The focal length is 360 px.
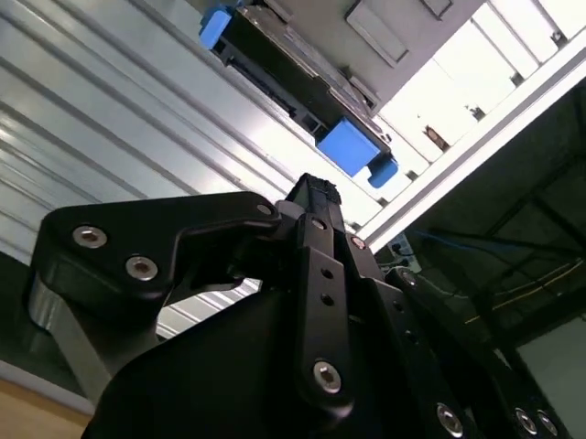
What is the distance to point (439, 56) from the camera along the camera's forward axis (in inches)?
11.92

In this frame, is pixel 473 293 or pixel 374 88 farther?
pixel 473 293

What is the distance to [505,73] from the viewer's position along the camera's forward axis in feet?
1.02

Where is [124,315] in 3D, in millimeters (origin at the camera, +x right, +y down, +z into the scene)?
(-32, 19, 69)

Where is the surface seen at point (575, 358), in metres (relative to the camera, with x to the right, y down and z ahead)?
(0.922, 0.462, 1.165)

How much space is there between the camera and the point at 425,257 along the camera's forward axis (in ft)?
4.51

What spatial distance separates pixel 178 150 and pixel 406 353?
0.32 m

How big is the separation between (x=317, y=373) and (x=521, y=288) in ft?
5.48

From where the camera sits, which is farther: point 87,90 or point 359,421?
point 87,90

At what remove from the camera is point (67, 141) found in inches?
13.85

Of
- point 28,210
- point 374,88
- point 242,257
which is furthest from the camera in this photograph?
point 28,210

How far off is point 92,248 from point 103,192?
13.69 inches

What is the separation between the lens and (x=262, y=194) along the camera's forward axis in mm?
378

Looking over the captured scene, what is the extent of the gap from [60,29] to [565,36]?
1.369 feet

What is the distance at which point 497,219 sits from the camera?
1.29m

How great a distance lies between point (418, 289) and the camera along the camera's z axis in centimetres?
11.8

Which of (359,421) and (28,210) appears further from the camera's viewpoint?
(28,210)

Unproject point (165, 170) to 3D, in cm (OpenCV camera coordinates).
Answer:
(-12.8, -4.7, 36.5)

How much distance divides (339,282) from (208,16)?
0.13m

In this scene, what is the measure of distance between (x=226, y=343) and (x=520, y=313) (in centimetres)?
176.5

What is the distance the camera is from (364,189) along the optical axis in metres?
0.37

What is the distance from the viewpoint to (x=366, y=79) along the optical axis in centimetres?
30.5

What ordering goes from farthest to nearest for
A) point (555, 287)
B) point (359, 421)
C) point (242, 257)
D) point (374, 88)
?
point (555, 287) > point (374, 88) > point (242, 257) > point (359, 421)
